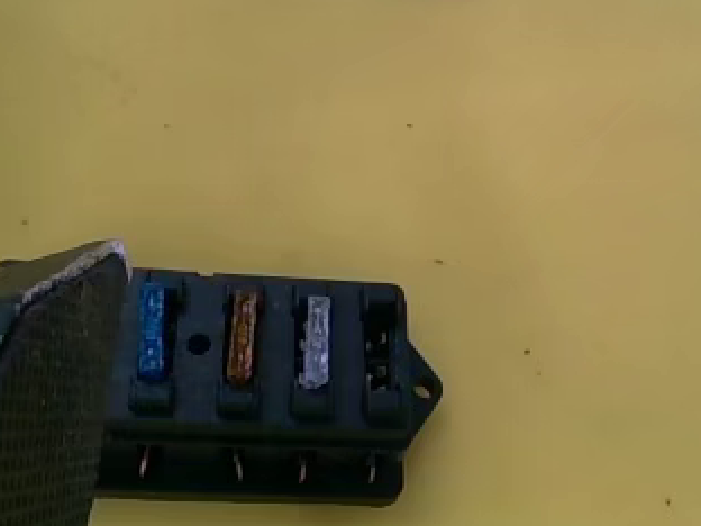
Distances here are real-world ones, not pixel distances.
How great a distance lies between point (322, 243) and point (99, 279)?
0.129m

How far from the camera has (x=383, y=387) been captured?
187 mm

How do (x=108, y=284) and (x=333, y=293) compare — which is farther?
(x=333, y=293)

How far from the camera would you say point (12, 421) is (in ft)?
0.234

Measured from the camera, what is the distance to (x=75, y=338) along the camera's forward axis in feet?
0.285

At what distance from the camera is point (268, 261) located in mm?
219

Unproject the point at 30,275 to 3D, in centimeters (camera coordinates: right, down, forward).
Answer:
(-3.0, 0.1, 8.3)

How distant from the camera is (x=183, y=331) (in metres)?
0.186

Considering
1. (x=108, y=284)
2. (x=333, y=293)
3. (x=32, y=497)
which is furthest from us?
(x=333, y=293)

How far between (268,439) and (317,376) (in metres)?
0.016

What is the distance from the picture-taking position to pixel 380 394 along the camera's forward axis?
0.603 ft

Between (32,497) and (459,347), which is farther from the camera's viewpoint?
(459,347)

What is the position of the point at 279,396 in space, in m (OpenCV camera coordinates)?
(-0.014, 0.027, 0.183)

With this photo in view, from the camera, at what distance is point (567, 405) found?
8.12 inches

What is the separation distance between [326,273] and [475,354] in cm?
4.0

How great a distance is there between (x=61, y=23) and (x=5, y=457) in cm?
19.8

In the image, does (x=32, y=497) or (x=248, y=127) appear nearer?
(x=32, y=497)

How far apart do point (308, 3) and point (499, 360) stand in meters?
0.119

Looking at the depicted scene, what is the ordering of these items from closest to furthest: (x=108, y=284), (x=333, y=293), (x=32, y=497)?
1. (x=32, y=497)
2. (x=108, y=284)
3. (x=333, y=293)

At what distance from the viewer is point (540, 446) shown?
0.663 ft

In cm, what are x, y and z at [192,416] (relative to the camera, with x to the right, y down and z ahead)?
(-3.1, 3.0, 17.9)

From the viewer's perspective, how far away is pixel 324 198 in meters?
0.226
